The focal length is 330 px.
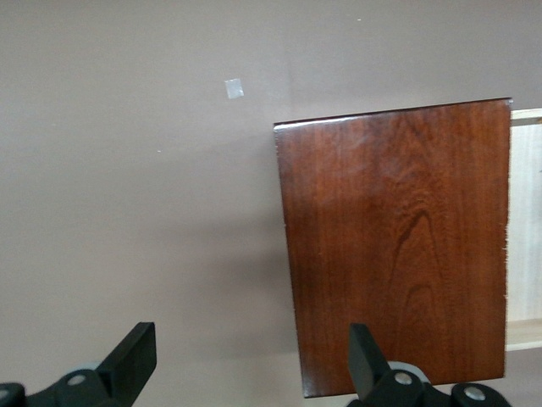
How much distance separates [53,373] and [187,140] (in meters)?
0.541

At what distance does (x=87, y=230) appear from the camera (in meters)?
0.597

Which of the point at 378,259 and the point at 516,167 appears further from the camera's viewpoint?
the point at 516,167

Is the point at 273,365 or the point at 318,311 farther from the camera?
the point at 273,365

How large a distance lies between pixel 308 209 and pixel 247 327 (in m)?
0.357

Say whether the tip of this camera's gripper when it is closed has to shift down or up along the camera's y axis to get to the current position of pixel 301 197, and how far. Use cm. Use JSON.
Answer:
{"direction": "up", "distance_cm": 7.3}

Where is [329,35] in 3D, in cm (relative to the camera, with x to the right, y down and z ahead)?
(9.0, -28.1, 53.3)

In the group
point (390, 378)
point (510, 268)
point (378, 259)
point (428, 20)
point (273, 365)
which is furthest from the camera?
point (273, 365)

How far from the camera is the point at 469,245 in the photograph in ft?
1.239

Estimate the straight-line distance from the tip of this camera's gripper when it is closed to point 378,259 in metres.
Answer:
0.255

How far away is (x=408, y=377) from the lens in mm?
100

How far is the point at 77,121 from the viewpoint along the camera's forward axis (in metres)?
0.561

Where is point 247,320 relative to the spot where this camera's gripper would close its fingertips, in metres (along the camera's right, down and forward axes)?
(-0.039, 0.155, 0.463)

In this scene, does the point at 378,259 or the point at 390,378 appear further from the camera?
the point at 378,259

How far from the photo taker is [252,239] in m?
0.598

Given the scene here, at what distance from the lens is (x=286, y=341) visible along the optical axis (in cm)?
63.4

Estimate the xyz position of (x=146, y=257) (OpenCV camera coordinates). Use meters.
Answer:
(-0.235, 0.093, 0.606)

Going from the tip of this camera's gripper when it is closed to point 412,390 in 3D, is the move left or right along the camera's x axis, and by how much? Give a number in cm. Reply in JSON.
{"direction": "right", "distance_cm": 5.2}

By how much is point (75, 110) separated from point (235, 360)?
543 millimetres

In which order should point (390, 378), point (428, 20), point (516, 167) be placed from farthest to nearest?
1. point (428, 20)
2. point (516, 167)
3. point (390, 378)

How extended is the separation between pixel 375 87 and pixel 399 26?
0.101 meters

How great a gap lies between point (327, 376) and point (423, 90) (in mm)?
469

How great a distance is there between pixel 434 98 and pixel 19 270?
31.90 inches

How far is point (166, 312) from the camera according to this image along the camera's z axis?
2.051 ft

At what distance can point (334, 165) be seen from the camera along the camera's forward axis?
0.363m

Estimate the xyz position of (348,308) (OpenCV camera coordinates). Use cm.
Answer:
(9.0, 12.1, 39.4)

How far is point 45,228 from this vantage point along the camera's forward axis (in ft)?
1.957
